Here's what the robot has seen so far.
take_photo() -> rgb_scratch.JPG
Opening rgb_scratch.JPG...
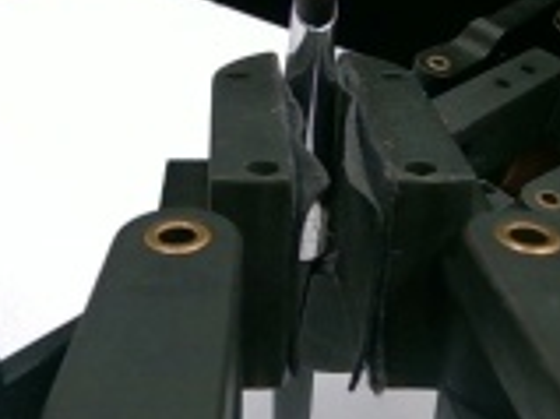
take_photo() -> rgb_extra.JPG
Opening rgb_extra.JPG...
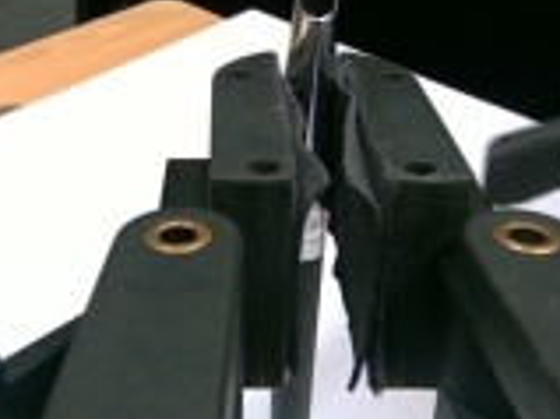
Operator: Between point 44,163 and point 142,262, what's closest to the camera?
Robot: Point 142,262.
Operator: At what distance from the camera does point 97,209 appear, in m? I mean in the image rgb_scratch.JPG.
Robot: 0.348 m.
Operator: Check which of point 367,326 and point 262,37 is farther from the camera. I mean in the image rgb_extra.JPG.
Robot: Point 262,37.
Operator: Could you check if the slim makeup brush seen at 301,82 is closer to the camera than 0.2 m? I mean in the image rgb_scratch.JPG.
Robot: Yes.
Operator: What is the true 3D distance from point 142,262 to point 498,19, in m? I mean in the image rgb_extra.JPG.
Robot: 1.030 m.
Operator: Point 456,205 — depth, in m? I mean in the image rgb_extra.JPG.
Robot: 0.084 m.
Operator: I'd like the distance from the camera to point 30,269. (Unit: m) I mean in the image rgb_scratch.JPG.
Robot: 0.309 m.
